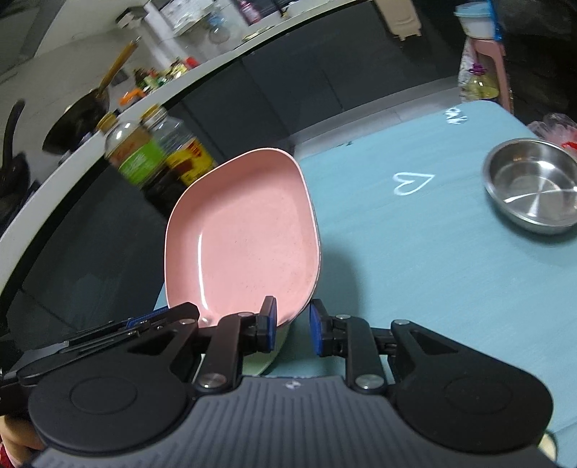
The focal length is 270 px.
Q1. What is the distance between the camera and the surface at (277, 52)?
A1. The depth is 123.9 centimetres.

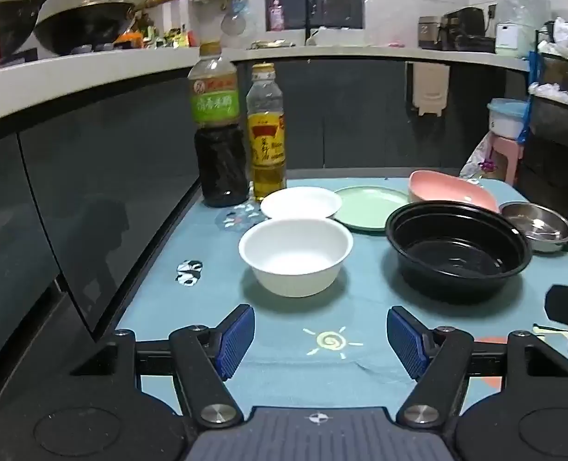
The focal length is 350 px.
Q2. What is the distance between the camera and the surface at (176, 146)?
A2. The depth is 78.3 centimetres.

